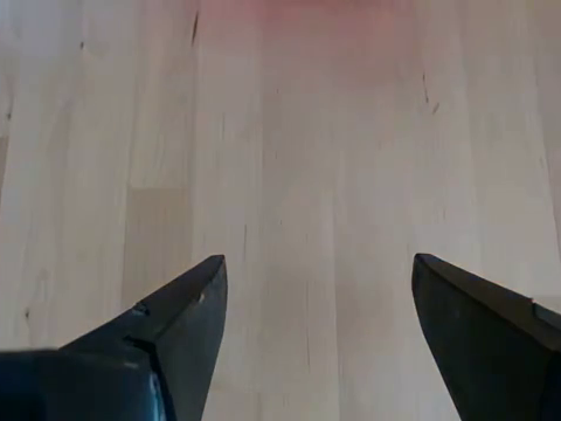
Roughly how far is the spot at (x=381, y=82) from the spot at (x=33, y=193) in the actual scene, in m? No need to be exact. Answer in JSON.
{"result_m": 0.26}
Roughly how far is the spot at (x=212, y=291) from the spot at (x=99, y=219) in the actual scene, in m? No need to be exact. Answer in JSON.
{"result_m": 0.21}
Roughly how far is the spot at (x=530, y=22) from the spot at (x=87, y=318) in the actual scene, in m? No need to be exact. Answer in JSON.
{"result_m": 0.37}
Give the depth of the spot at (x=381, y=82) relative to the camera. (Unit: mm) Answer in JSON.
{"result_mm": 266}
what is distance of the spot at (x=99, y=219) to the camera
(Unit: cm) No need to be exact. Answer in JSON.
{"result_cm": 26}
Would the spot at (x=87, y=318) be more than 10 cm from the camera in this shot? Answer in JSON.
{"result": true}
